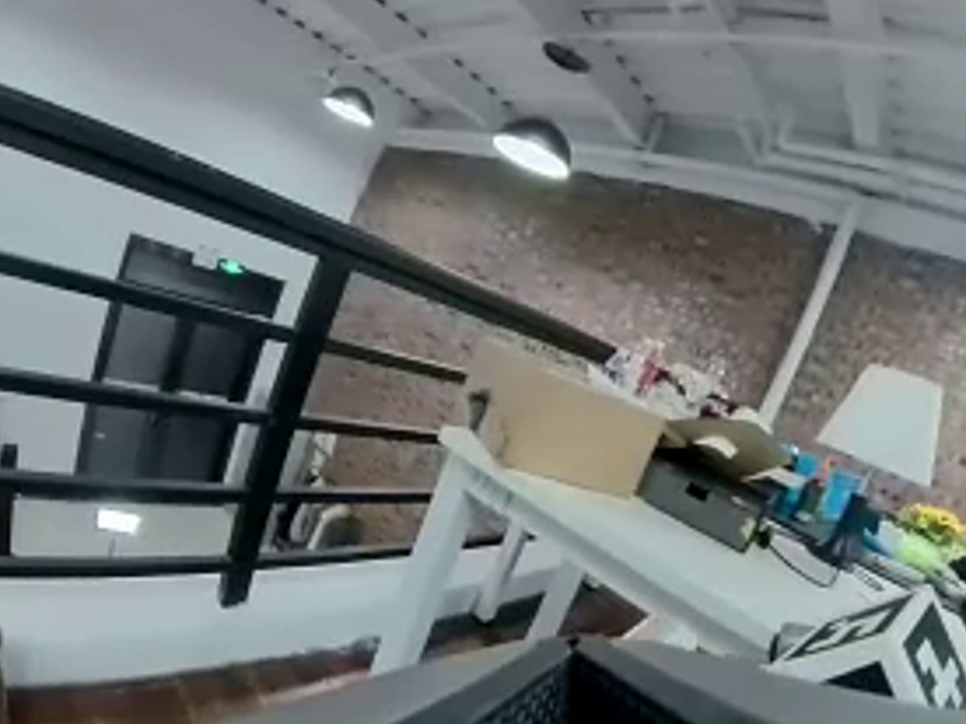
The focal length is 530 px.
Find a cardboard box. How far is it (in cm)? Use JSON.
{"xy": [551, 424], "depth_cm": 68.8}
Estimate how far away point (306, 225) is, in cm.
89.8
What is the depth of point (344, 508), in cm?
535.5
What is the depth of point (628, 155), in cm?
425.0
